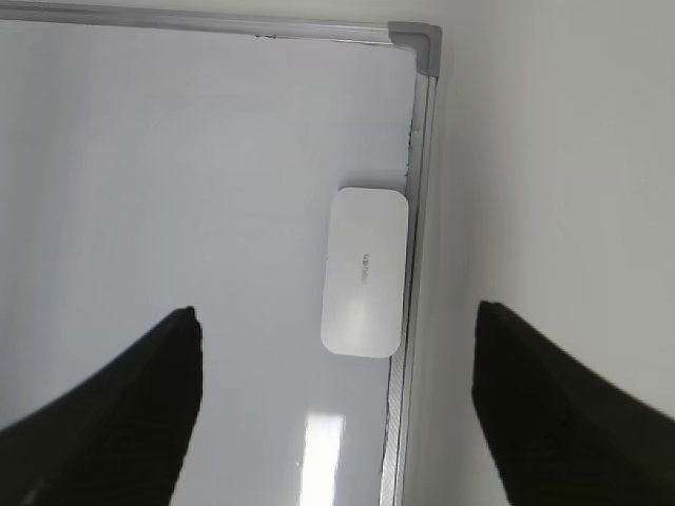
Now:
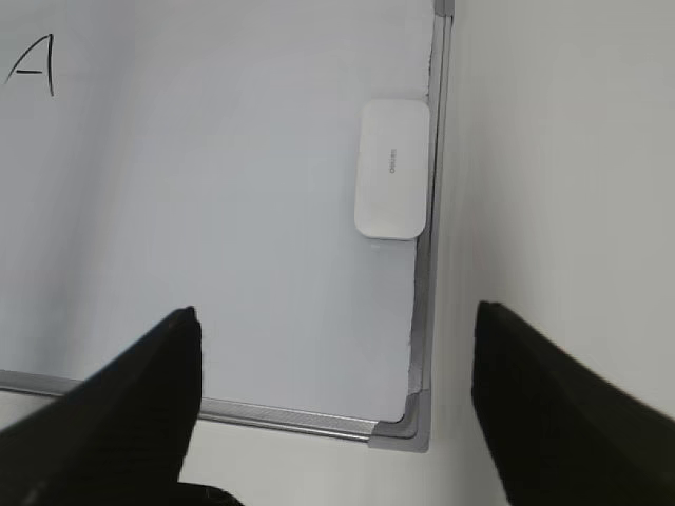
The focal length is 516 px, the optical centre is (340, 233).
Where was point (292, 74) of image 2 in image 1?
[252, 144]
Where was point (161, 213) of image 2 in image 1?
[104, 312]
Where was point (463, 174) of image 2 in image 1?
[444, 273]
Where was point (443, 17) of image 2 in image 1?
[426, 77]
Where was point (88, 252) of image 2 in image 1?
[23, 356]
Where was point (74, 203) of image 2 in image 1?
[5, 297]
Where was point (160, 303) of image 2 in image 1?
hidden
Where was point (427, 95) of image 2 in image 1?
[406, 175]
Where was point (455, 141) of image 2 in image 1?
[436, 233]
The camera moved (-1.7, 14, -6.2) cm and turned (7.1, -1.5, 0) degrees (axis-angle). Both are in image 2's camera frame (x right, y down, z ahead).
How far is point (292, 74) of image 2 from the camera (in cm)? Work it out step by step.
Same point in image 1: (252, 144)
Lens distortion: small
Corrected for the turn = (252, 144) rotated by (-7.1, 1.5, 0) degrees = (267, 209)
Shift in y = 209 - 74 = 135 px
Pixels from centre = 209 - 233 = -24 px
Depth = (focal length * move down - pixels from centre * move ahead) / shift = (516 * 14 - (-24) * (-6.2)) / 135 = (7224 - 148.8) / 135 = 7075.2 / 135 = 52.4 cm
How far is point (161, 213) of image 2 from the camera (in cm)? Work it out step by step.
Same point in image 1: (104, 312)
Lens distortion: small
Corrected for the turn = (104, 312) rotated by (-7.1, 1.5, 0) degrees = (114, 378)
Shift in y = 378 - 213 = 165 px
Pixels from centre = 378 - 233 = 145 px
Depth = (focal length * move down - pixels from centre * move ahead) / shift = (516 * 14 - 145 * (-6.2)) / 165 = (7224 - (-899)) / 165 = 8123 / 165 = 49.2 cm
